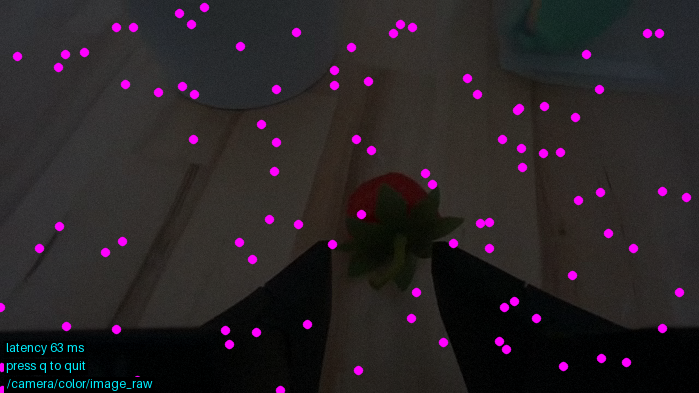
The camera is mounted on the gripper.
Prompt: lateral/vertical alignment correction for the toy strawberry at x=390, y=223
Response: right 0.2 cm, then up 1.0 cm

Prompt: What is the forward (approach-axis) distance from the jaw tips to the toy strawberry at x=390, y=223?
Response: 0.7 cm

